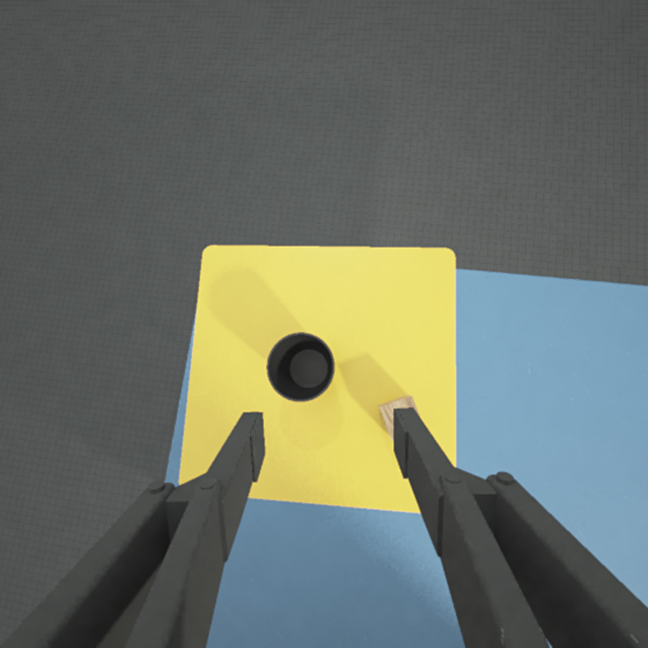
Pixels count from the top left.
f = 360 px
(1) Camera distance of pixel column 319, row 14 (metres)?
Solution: 1.4 m.
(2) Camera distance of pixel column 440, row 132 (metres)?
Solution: 1.3 m.
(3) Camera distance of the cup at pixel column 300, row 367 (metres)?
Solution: 0.5 m.
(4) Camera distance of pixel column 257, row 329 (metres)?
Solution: 0.6 m.
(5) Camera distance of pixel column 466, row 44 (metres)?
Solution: 1.3 m.
